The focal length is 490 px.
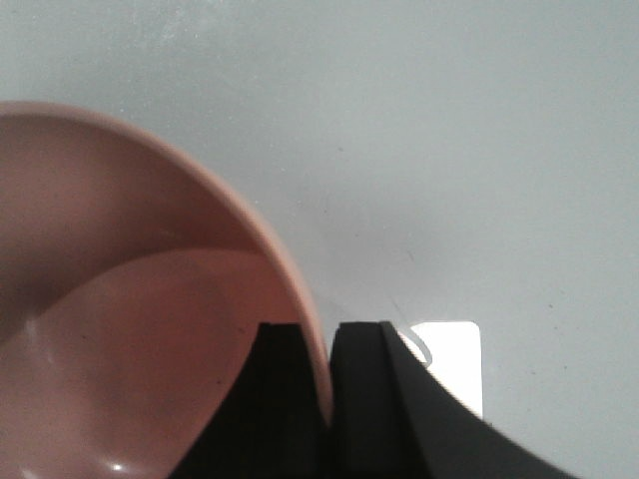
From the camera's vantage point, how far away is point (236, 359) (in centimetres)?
16.4

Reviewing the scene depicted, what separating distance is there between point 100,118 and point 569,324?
20.9cm

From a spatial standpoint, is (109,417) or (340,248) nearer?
(109,417)

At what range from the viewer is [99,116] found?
0.199m

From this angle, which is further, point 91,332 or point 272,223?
point 272,223

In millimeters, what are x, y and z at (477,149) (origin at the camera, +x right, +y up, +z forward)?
(67, 33, 206)

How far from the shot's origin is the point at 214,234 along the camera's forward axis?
0.542ft

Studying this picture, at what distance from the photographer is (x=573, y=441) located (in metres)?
0.205

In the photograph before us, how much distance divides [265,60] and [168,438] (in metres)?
0.144

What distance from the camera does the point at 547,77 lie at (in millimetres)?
205

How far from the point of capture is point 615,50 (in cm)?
20.5

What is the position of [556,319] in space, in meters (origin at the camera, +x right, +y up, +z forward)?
(0.099, -0.038, 0.205)

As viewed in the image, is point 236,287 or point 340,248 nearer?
point 236,287

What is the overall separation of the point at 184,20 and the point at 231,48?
22 millimetres

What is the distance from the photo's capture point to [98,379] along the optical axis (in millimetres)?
164

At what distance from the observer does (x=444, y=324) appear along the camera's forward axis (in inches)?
8.11

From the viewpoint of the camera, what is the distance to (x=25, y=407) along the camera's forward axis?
15.6 cm

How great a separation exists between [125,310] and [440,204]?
12.8cm

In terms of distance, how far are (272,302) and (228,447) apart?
96 mm

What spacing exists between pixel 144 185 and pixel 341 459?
0.346 ft

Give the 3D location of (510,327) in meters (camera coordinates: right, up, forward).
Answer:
(0.081, -0.042, 0.206)
